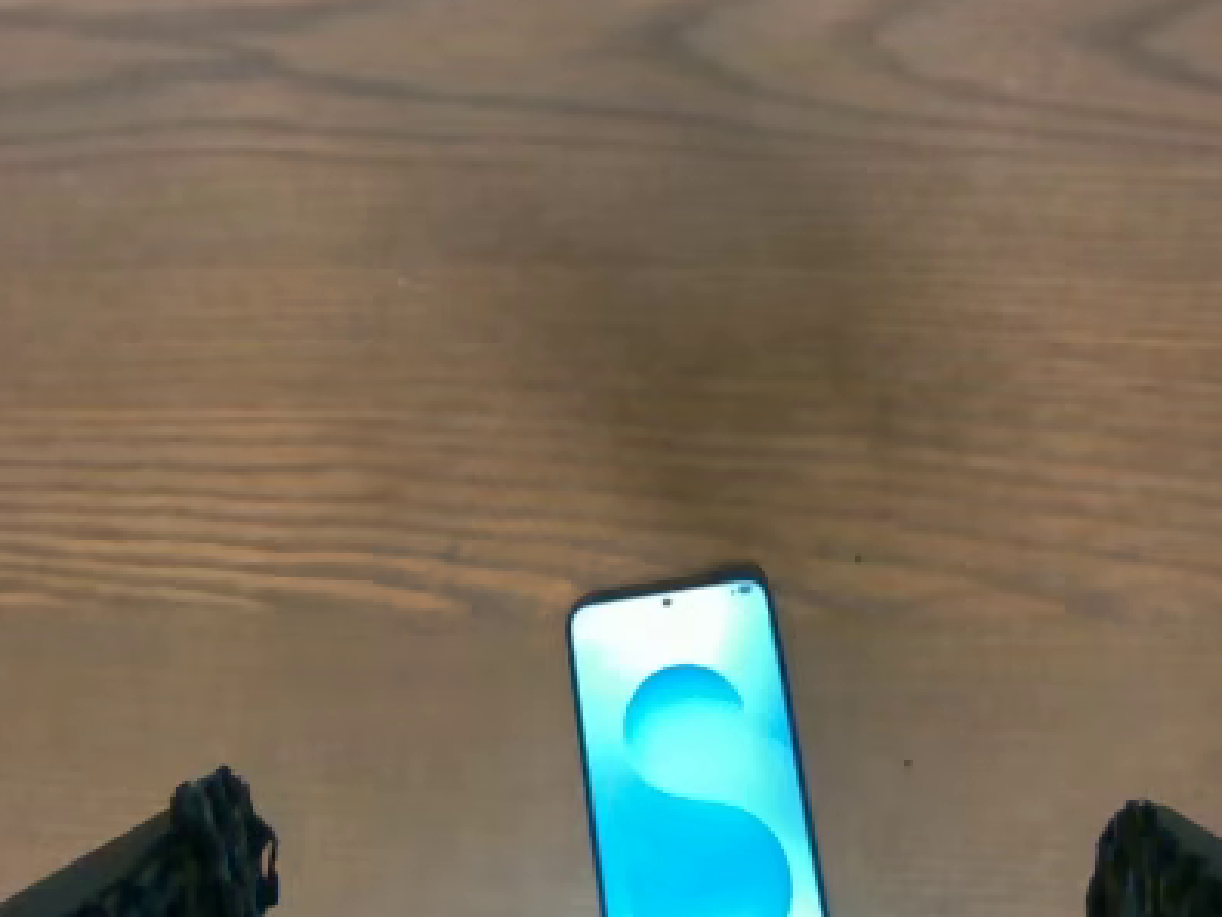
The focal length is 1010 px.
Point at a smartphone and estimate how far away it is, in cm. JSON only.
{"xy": [708, 862], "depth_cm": 33.8}
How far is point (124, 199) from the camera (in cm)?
42.9
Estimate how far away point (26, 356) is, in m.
0.411
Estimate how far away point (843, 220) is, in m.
0.408
